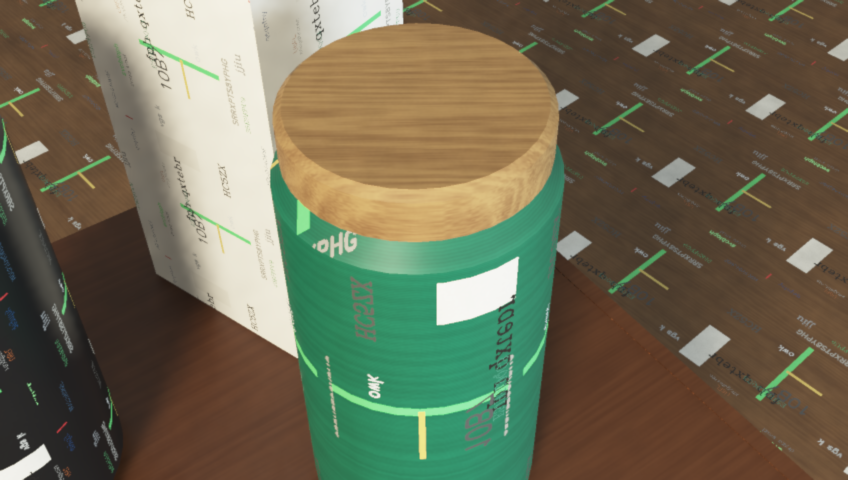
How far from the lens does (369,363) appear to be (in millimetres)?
238

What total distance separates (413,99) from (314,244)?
3.9cm

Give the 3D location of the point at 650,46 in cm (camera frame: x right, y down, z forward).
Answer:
(29.5, -25.2, 131.3)

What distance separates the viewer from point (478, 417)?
25.6 centimetres

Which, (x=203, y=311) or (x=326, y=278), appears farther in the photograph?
(x=203, y=311)

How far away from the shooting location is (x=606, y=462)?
1.064 ft

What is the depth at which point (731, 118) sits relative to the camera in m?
1.206

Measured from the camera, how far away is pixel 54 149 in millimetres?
1181

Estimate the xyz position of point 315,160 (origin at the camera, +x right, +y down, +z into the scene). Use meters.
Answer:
(-0.022, -0.016, 0.209)

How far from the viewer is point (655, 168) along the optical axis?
3.753ft

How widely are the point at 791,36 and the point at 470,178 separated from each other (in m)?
1.243

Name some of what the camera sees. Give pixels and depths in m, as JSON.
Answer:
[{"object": "jar", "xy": [418, 249], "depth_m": 0.213}]

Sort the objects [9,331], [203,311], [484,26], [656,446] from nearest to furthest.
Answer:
[9,331] < [656,446] < [203,311] < [484,26]

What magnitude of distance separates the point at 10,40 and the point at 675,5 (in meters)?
0.898

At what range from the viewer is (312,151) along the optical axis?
8.30 inches

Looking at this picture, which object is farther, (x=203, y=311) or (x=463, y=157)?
(x=203, y=311)

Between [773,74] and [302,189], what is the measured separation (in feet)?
3.830

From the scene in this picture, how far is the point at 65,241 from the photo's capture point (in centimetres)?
39.8
